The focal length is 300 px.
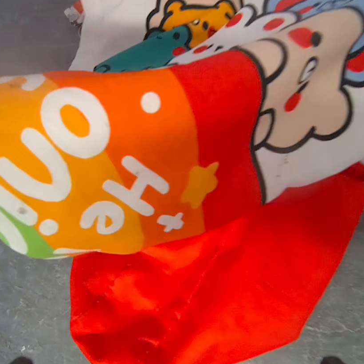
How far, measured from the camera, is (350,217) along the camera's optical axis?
0.196 metres

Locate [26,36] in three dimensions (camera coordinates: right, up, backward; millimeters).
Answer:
(-187, 162, -366)

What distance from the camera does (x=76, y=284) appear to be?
0.249 m

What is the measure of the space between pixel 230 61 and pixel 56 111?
0.245 feet

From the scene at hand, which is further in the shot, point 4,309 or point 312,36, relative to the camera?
point 4,309

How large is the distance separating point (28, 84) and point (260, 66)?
96 mm

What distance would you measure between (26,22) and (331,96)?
0.368 meters

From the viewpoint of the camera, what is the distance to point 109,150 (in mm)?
116

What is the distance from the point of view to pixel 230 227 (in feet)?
0.703

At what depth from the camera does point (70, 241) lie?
124mm

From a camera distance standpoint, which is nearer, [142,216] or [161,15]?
[142,216]

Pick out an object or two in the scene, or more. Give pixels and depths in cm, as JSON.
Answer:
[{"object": "red hood", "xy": [205, 298], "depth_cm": 21.1}]

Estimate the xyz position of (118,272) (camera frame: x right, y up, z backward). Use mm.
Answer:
(-52, -69, -238)

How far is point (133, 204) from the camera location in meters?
0.130

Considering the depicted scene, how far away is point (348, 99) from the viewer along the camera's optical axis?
164 mm

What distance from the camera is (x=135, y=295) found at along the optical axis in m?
0.228

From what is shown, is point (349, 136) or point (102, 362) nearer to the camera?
point (349, 136)
